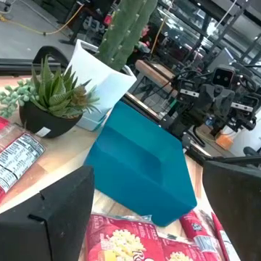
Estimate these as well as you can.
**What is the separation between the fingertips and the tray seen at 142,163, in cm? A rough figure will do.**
40

